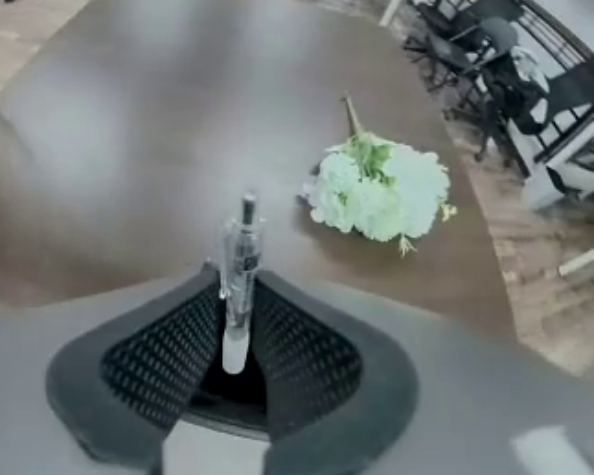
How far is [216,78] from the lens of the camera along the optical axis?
1.460 ft

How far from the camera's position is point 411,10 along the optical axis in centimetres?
338.4

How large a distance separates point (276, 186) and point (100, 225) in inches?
10.00

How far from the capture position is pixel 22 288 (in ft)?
0.80

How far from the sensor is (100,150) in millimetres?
324

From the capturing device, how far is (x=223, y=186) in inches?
15.14

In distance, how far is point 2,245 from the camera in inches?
9.42

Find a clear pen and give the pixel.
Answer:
(239,280)

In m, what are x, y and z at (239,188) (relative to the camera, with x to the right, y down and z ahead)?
(-0.082, -0.068, 0.394)

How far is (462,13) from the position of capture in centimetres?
224.7

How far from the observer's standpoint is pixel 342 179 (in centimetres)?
38.2

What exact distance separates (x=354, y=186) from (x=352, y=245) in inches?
3.62

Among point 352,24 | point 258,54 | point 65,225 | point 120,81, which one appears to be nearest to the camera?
point 65,225

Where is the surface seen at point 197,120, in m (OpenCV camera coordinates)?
(-0.160, -0.184, 0.402)

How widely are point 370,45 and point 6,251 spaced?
0.94 m

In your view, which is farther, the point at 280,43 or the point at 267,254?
the point at 280,43

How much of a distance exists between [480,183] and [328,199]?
89.38 inches

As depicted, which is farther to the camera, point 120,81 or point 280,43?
point 280,43
